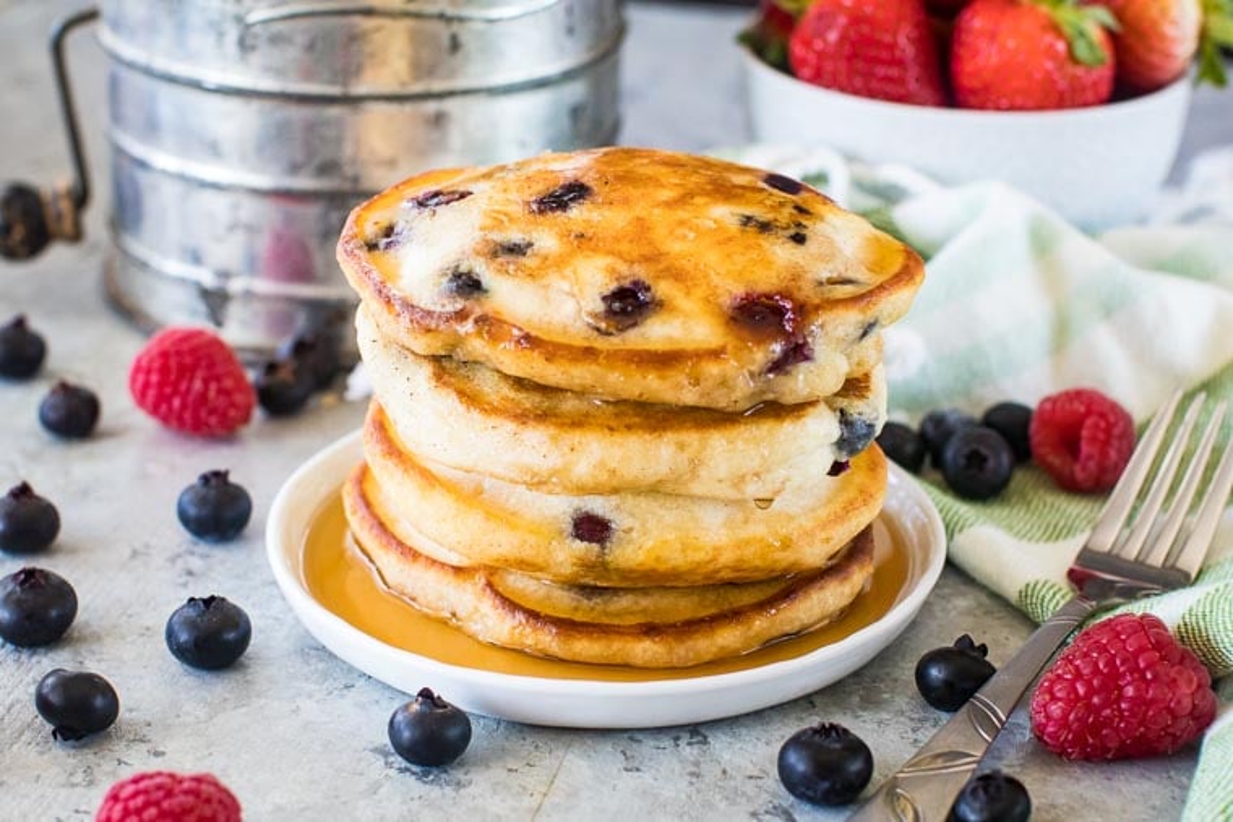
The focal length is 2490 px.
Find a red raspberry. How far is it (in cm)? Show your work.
Position in the image: (1123, 693)
Edge pixels: (1032, 712), (1211, 676)
Span in the image = sqrt((1211 - 1032)**2 + (712 - 676)**2) = 183 px
Actual span ~ 2.9 cm
Distance from the camera = focal length * actual span / span in the image = 2490 * 2.9 / 183 = 39.5 cm
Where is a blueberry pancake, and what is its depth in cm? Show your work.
Position in the image: (631, 274)
Edge pixels: (339, 250), (909, 299)
Span in the image = sqrt((909 - 339)**2 + (299 - 250)**2) = 572 px
Actual span ~ 9.2 cm
Distance from the camera = focal length * actual span / span in the image = 2490 * 9.2 / 572 = 40.0 cm
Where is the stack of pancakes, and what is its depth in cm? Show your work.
Position in the image: (622, 402)
Edge pixels: (364, 359), (875, 446)
Span in the image = sqrt((875 - 364)**2 + (446 - 359)**2) = 518 px
Actual span ~ 8.4 cm
Distance from the camera = focal length * actual span / span in the image = 2490 * 8.4 / 518 = 40.4 cm
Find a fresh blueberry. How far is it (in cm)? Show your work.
Position in the image: (824, 764)
Edge pixels: (779, 762), (872, 767)
Span in the image = sqrt((872 - 779)**2 + (767 - 762)**2) = 93 px
Actual span ~ 1.4 cm
Distance from the camera = focal length * actual span / span in the image = 2490 * 1.4 / 93 = 37.5 cm
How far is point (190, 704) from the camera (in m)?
0.409
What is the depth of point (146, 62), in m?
0.536
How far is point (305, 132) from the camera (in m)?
0.527
